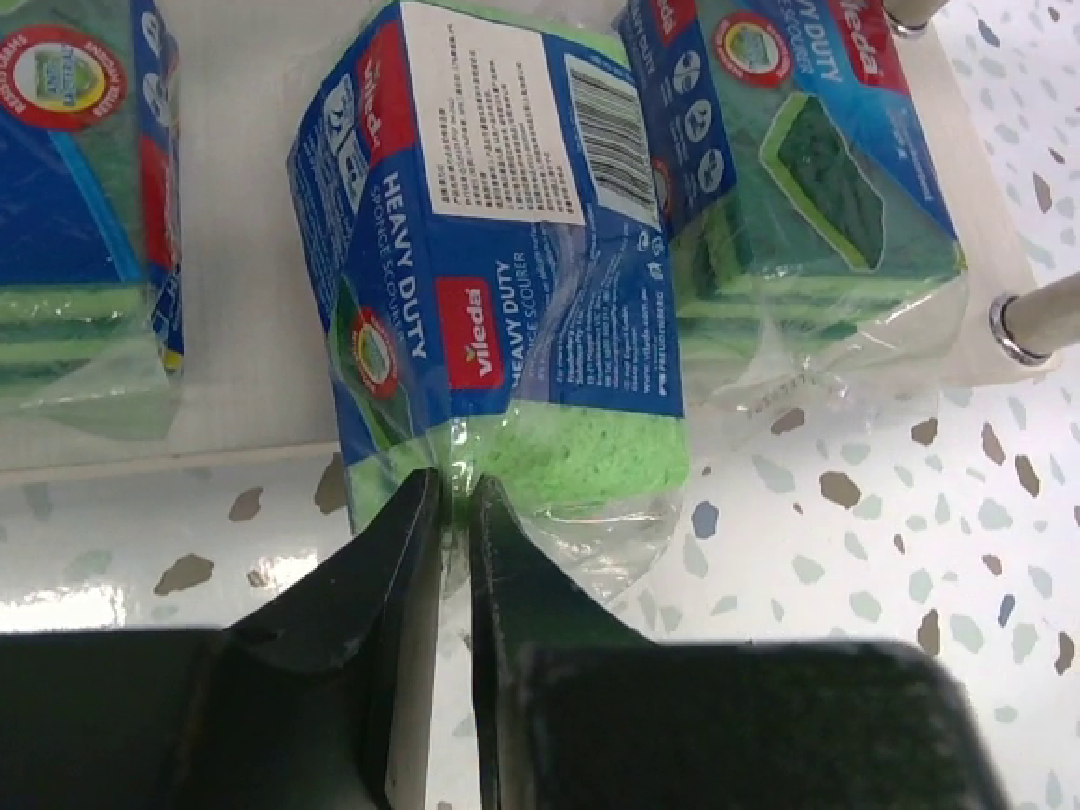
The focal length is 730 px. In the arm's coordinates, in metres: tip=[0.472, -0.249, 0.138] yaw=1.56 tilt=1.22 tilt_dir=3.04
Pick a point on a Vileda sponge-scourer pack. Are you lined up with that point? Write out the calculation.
Vileda sponge-scourer pack: at (470, 162)
Where the gripper would land if lowered vertically: (456, 488)
Error right in the picture ≈ -0.004 m
Error up in the picture ≈ 0.061 m
Picture right, in the arm's axes = (cos(yaw), sin(yaw)) = (cos(1.56), sin(1.56)) = (0.011, 1.000)
Picture up, in the arm's axes = (-sin(yaw), cos(yaw)) = (-1.000, 0.011)
Move = error right · picture right + error up · picture up = -0.004 · (0.011, 1.000) + 0.061 · (-1.000, 0.011) = (-0.061, -0.003) m
Goal = tip + move = (0.472, -0.249) + (-0.061, -0.003) = (0.411, -0.252) m
Distance to move = √((-0.061)² + (-0.003)²) = 0.061 m
Lined up (within 0.02 m)? 0.061 ≥ 0.02, so no
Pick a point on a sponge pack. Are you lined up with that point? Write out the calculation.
Sponge pack: at (34, 302)
Where the gripper would land if lowered vertically: (456, 488)
Error right in the picture ≈ -0.085 m
Error up in the picture ≈ 0.032 m
Picture right, in the arm's axes = (cos(yaw), sin(yaw)) = (cos(1.56), sin(1.56)) = (0.011, 1.000)
Picture up, in the arm's axes = (-sin(yaw), cos(yaw)) = (-1.000, 0.011)
Move = error right · picture right + error up · picture up = -0.085 · (0.011, 1.000) + 0.032 · (-1.000, 0.011) = (-0.033, -0.085) m
Goal = tip + move = (0.472, -0.249) + (-0.033, -0.085) = (0.439, -0.334) m
Distance to move = √((-0.033)² + (-0.085)²) = 0.091 m
Lined up (within 0.02 m)? 0.091 ≥ 0.02, so no
